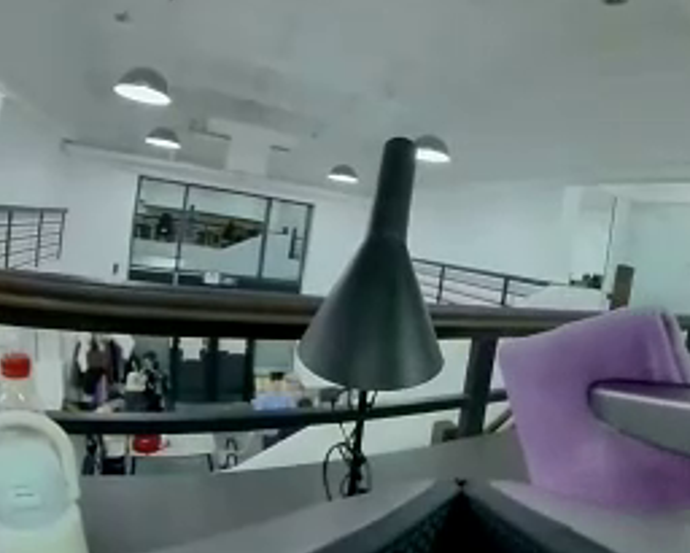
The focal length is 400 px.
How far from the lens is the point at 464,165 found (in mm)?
5525

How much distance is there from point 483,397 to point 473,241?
5100 millimetres

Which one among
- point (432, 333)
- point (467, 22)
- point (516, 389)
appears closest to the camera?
point (516, 389)

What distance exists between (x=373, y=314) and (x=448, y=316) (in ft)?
1.761

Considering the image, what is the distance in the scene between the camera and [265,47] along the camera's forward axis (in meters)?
4.512

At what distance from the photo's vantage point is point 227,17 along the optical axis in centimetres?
394.5

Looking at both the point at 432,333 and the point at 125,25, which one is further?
the point at 125,25

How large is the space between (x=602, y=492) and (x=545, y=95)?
16.690 feet

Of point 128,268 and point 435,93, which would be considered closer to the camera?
point 435,93

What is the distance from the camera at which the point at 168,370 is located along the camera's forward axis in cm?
737.2

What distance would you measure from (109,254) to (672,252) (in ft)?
29.146

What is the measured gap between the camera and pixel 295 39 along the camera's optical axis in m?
4.307

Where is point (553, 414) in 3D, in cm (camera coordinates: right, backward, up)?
(13.5, -23.8, -9.5)

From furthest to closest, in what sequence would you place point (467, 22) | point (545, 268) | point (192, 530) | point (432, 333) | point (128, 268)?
point (128, 268), point (545, 268), point (467, 22), point (192, 530), point (432, 333)

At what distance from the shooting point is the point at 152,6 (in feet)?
12.096

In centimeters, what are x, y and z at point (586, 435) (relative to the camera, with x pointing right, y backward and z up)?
(15.0, -22.1, -10.7)

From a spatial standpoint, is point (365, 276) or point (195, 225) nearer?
point (365, 276)

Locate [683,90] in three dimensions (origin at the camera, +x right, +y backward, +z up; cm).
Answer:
(302.8, -267.6, 178.9)

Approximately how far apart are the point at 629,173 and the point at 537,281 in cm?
185.8

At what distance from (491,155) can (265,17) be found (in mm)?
3245

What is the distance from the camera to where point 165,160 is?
723.4 cm

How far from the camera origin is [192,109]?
6.132 m

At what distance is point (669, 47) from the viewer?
2.755 meters
